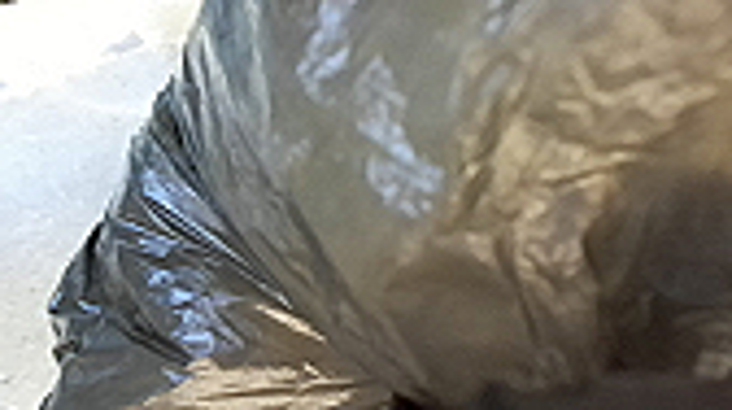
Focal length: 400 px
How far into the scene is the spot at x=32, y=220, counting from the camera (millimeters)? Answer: About 493 millimeters
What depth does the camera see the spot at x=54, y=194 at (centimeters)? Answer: About 50.6 centimeters
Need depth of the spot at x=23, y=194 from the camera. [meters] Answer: About 0.499 meters
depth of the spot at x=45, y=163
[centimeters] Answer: About 51.3 centimeters
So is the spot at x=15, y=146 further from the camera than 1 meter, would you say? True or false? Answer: False
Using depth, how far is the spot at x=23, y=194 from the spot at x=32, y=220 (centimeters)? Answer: About 3.7 centimeters
